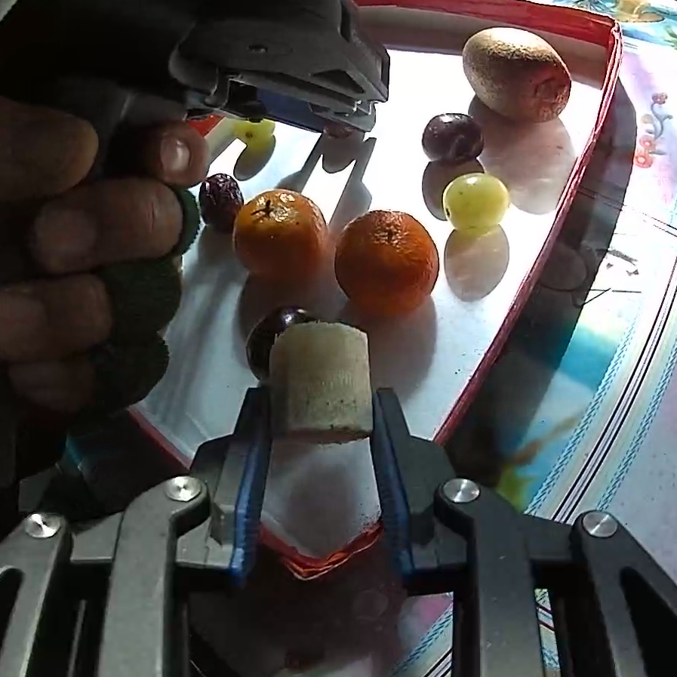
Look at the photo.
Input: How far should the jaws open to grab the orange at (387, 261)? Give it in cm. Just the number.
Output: 3
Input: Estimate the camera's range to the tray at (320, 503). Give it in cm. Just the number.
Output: 14
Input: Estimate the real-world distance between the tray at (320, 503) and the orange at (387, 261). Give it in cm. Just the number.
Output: 8
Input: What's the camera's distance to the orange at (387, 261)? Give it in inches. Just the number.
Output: 6
